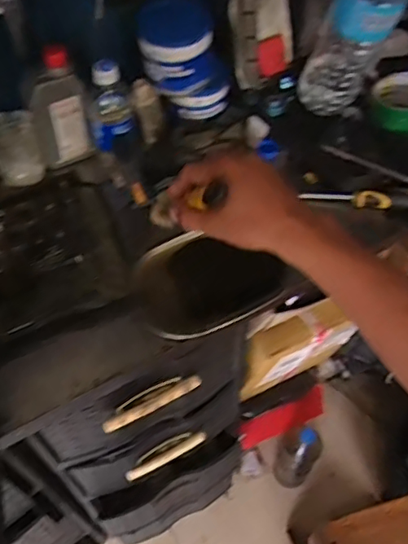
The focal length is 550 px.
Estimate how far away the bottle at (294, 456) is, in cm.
130.3
